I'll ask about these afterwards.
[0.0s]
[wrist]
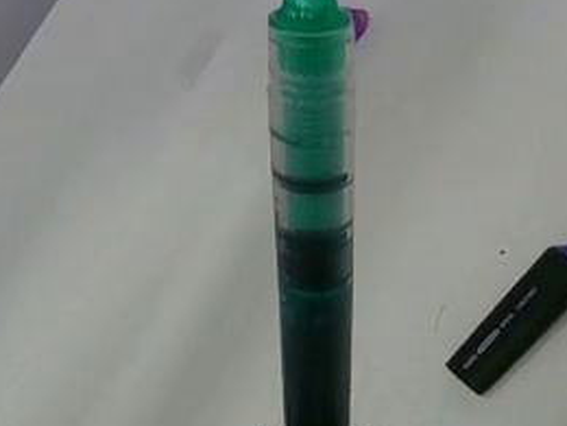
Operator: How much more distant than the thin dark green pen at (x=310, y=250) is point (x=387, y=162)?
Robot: about 15.5 inches
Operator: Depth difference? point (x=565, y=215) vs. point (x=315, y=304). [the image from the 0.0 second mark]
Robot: about 12.0 inches
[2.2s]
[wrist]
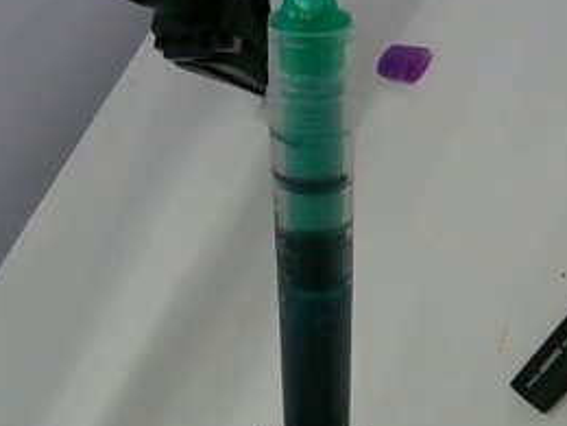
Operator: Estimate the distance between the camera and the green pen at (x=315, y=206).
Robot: about 3.9 inches
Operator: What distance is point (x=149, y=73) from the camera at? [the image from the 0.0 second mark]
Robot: about 27.0 inches
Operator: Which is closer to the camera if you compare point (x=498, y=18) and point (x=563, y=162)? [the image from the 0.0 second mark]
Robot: point (x=563, y=162)
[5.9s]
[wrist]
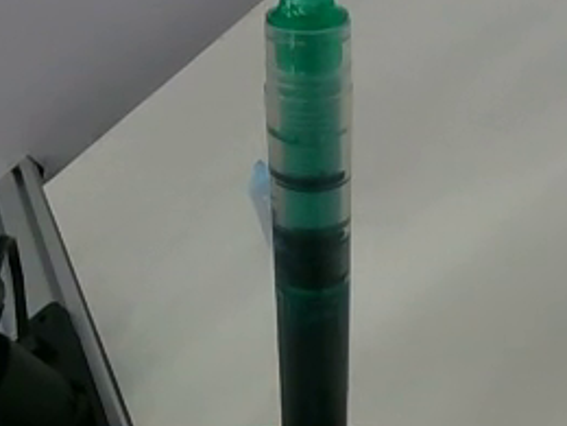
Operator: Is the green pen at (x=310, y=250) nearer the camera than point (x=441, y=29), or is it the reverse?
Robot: the green pen at (x=310, y=250)
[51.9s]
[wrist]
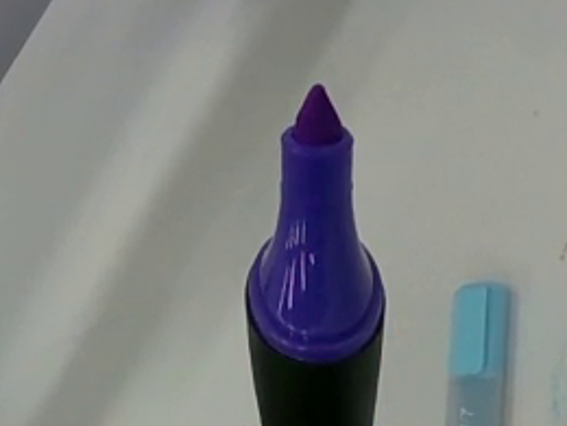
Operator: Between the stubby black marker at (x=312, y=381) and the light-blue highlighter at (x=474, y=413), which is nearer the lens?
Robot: the stubby black marker
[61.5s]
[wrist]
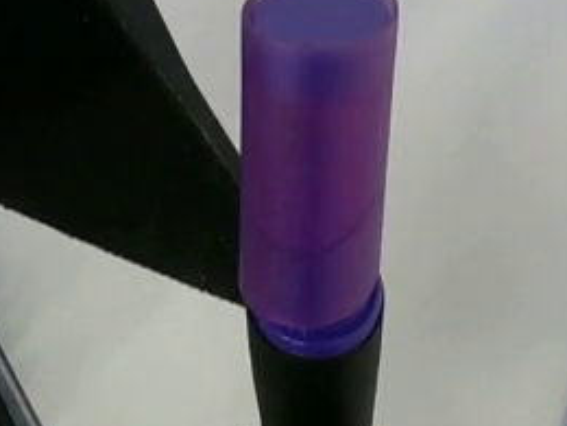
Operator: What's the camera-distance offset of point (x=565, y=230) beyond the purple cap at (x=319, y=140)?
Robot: about 10.1 inches
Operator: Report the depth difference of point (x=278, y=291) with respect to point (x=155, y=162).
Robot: about -2.3 inches
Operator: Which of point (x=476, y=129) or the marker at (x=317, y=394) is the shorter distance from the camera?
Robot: the marker at (x=317, y=394)
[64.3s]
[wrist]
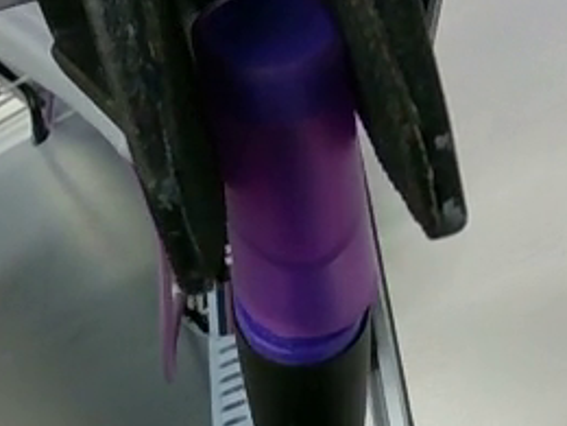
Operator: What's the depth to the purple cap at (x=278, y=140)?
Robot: about 3.0 inches
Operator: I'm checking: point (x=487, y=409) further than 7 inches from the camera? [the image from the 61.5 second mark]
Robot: yes
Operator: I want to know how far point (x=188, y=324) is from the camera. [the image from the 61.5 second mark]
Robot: about 16.7 inches
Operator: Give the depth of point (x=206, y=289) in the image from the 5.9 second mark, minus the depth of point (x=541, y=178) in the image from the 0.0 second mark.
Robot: 3.2 inches
